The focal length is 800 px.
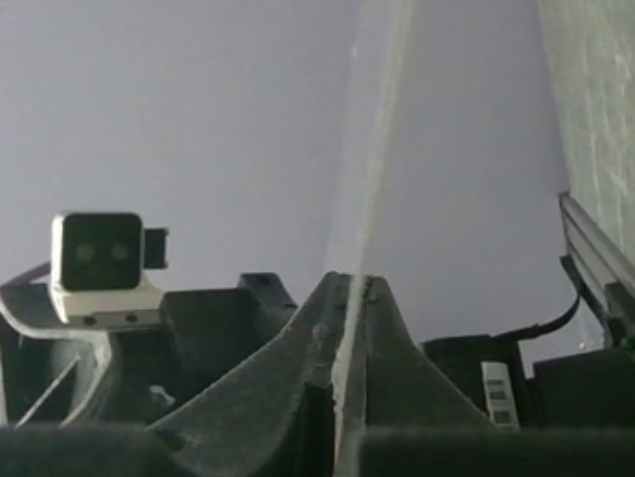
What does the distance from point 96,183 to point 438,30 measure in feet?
1.07

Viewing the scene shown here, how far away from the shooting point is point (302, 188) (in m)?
0.70

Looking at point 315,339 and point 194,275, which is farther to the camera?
point 194,275

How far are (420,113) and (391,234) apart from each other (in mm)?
109

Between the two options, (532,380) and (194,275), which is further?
(194,275)

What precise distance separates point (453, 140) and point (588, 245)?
0.506 feet

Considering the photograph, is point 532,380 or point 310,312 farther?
point 532,380

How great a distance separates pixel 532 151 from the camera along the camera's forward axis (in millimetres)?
662

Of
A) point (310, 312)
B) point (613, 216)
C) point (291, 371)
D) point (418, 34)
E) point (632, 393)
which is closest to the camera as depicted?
point (291, 371)

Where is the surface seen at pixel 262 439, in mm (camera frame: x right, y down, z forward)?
(-5, 17, 72)

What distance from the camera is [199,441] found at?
0.239ft

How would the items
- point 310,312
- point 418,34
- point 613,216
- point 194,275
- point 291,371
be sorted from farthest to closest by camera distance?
point 194,275
point 418,34
point 613,216
point 310,312
point 291,371

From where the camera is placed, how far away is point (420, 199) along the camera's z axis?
27.00 inches

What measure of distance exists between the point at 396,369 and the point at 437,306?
0.63 m

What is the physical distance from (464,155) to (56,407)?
43.5cm

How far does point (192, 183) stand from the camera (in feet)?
2.32

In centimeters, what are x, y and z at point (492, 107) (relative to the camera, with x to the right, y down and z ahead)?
(14.7, -11.0, 65.6)

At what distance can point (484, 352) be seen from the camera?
16.16 inches

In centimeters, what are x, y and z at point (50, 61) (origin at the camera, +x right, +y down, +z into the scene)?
(-22.8, -15.3, 69.8)

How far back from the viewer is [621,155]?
0.42 m

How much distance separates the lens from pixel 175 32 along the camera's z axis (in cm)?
67.7

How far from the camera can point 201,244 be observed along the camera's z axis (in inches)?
28.38

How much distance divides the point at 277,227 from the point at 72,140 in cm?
19.3
